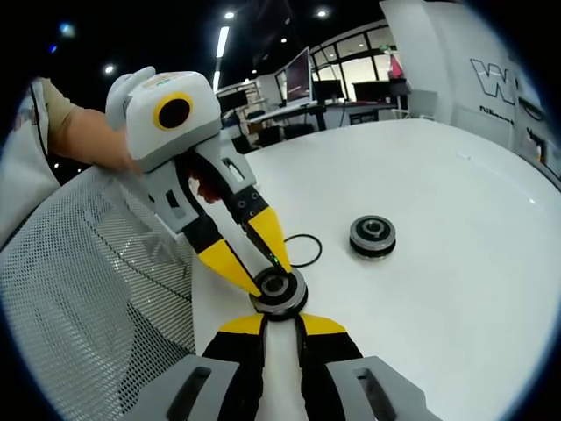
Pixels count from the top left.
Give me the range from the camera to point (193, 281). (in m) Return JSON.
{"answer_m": 0.169}

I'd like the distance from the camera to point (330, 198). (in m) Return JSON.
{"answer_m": 0.232}

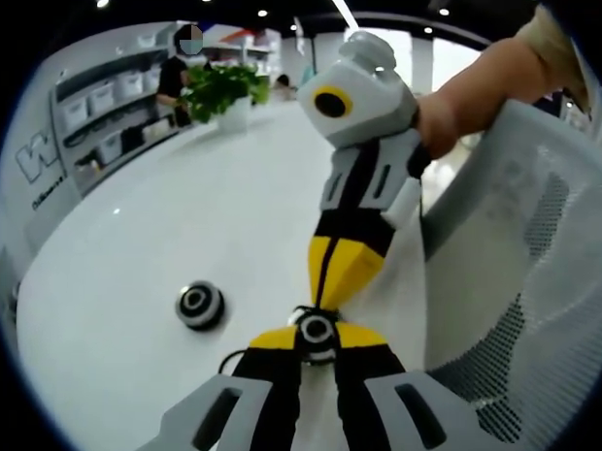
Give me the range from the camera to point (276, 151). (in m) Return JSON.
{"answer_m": 0.441}

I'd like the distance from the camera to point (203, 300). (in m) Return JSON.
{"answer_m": 0.141}

